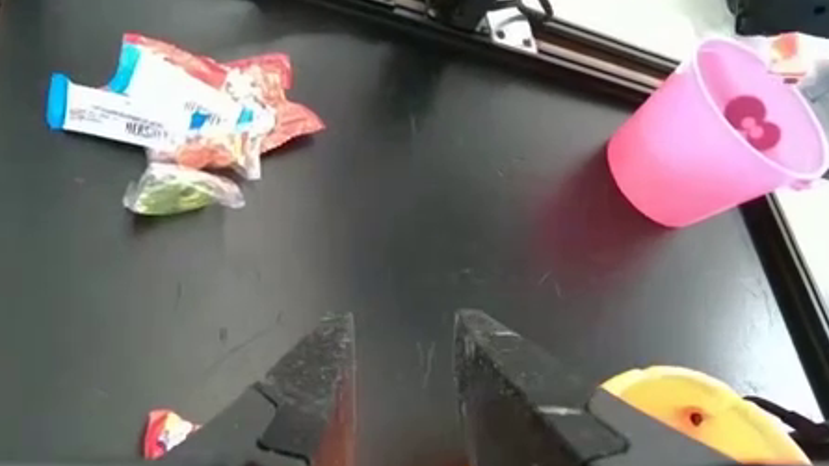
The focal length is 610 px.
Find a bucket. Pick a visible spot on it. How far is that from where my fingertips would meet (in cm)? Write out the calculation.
Where the fingertips would meet: pixel (407, 346), depth ≈ 10.9 cm
Bucket: pixel (718, 143), depth ≈ 47.6 cm
Ahead = object depth - fingertip depth = 47.6 - 10.9 = 36.7 cm
Right of the fingertips ≈ 28.2 cm
Down from the fingertips ≈ -9.7 cm
Total distance = sqrt(ahead^2 + right^2 + down^2) = sqrt(36.7^2 + 28.2^2 + (-9.7)^2) = 47.3 cm
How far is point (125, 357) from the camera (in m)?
0.32
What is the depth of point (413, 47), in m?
0.54
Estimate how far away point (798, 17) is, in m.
0.35
